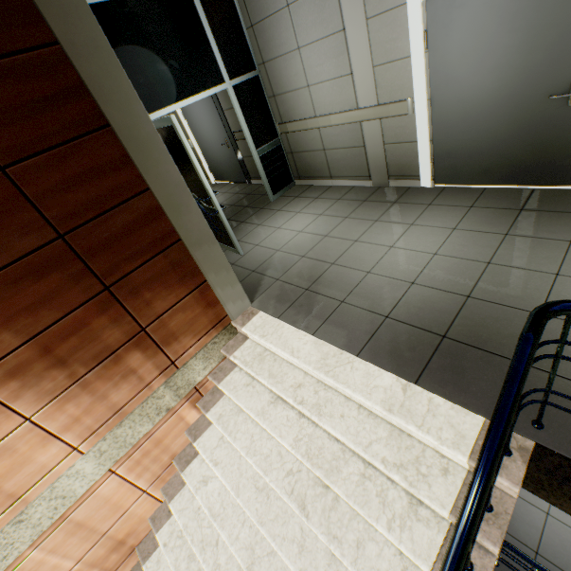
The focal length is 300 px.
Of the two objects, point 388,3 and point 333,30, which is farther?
point 333,30

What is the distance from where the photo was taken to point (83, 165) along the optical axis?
2198mm

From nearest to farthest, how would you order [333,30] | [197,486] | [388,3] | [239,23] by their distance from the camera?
[197,486], [388,3], [333,30], [239,23]

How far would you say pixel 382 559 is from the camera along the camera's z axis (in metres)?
1.94

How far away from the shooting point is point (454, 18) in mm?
2993

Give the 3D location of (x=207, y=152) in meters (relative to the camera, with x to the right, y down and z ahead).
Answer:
(-1.97, -3.40, 7.72)

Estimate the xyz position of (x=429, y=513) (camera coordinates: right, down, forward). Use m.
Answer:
(0.89, 1.41, 1.88)

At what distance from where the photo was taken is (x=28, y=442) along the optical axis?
2406 mm

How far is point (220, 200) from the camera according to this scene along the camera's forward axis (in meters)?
7.08

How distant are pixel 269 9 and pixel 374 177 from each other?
281 cm

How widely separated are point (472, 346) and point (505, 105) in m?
2.72

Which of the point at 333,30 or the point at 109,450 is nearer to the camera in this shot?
the point at 109,450

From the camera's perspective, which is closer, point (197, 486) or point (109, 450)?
point (109, 450)

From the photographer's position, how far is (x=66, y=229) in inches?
87.7

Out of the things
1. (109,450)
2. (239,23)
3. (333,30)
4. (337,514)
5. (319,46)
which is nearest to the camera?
(337,514)

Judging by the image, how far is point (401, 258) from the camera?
329 cm

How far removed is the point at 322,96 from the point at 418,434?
4.65 meters

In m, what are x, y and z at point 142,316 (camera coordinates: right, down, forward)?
(-1.28, 0.28, 2.76)

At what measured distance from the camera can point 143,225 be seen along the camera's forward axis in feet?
8.43

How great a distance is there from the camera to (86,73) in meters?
2.06

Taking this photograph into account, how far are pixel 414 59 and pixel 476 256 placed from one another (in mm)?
2429

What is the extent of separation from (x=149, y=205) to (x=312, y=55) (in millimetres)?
3470

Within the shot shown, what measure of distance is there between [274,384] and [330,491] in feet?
3.04
